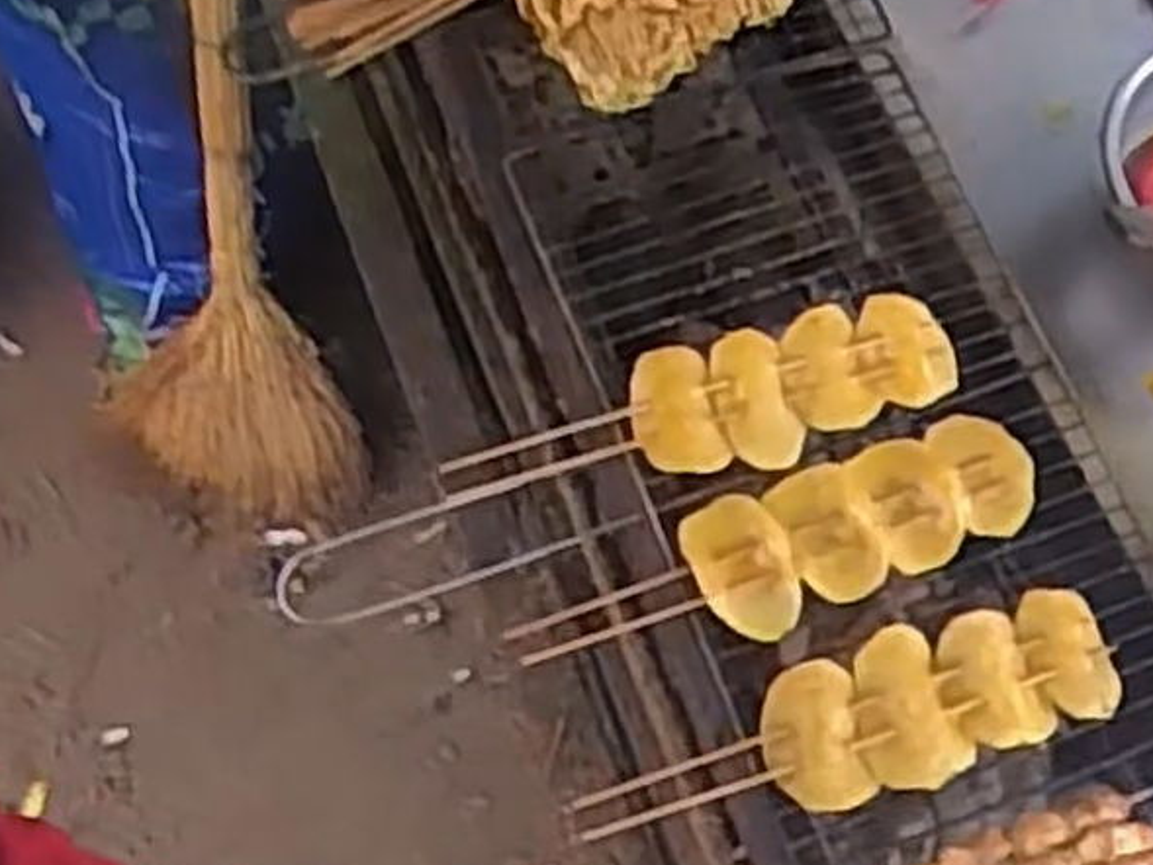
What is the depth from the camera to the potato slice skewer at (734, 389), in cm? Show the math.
Edges: (453, 473), (953, 348)
Actual size across the view: about 24.3 cm
Size in pixels = sqrt((953 - 453)^2 + (473 - 348)^2) = 515 px
Focal length: about 1550 px
Distance = focal length * actual size / size in pixels = 1550 * 24.3 / 515 = 73.1 cm
